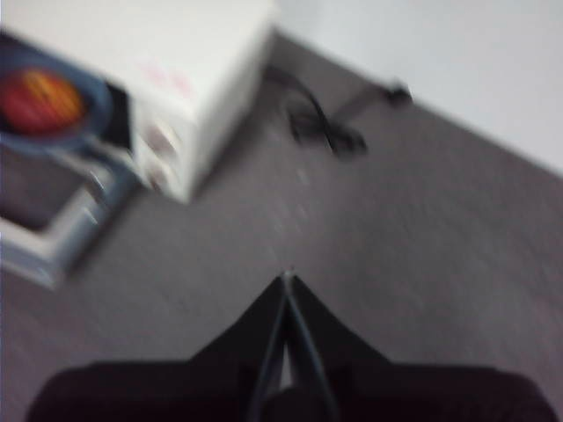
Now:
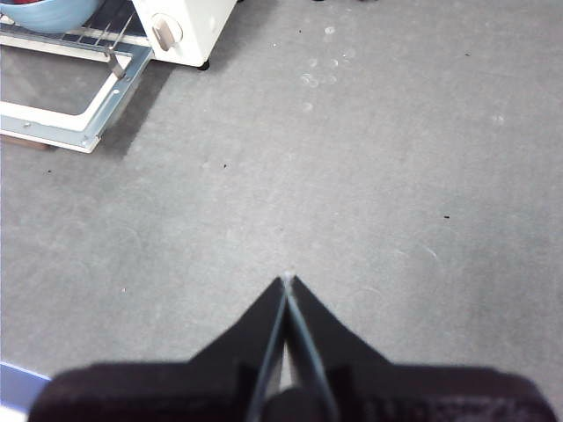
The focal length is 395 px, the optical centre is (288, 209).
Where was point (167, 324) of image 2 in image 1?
out of view
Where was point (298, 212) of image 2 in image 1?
hidden
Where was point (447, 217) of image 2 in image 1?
hidden
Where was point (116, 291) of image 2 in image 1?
out of view
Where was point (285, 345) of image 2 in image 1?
on the gripper
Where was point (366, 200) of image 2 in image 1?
hidden
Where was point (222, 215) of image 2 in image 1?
hidden
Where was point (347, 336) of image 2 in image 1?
on the gripper
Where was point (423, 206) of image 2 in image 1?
hidden
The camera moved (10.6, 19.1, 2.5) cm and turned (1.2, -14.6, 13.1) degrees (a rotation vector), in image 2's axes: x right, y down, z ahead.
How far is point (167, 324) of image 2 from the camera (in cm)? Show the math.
Same point in image 1: out of view, so can't triangulate
Depth by eye ≈ 37.4 cm
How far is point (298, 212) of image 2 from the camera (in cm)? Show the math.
Same point in image 1: hidden, so can't triangulate
Depth by eye ≈ 42.2 cm
